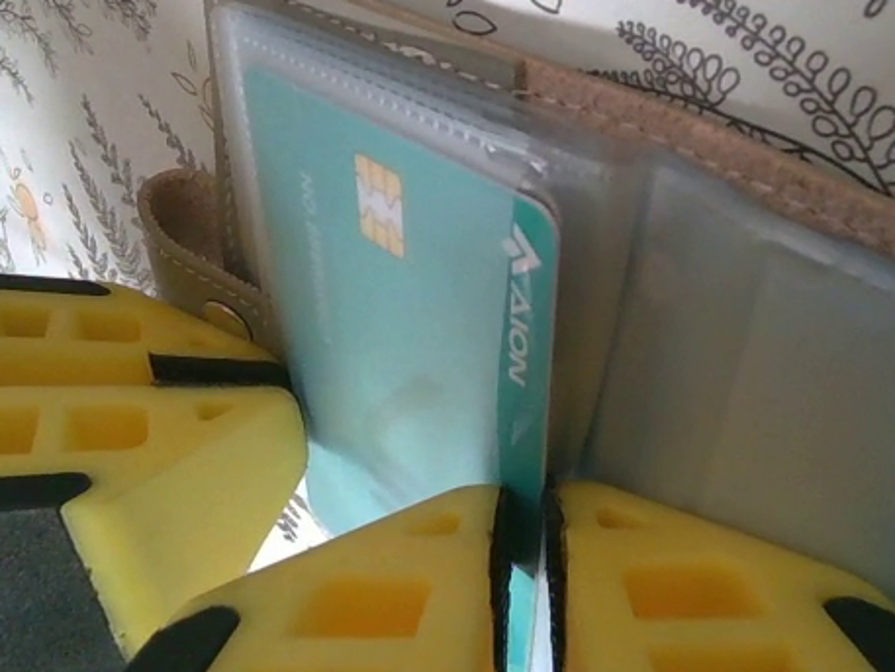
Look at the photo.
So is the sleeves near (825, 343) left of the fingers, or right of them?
right

